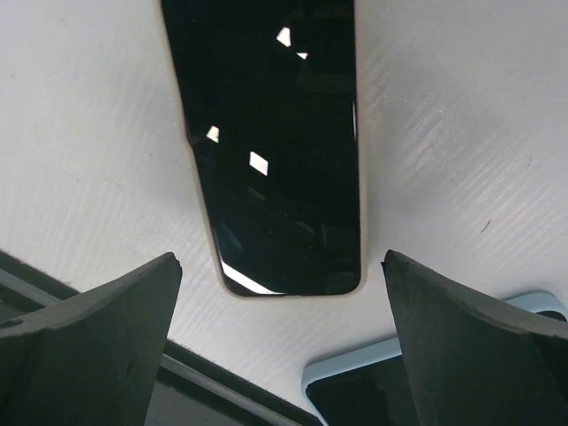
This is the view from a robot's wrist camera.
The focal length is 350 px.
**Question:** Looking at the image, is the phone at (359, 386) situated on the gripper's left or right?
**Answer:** Right.

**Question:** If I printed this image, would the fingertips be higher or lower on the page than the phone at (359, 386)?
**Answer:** Higher.

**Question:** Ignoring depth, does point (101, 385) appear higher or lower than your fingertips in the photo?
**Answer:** Lower.

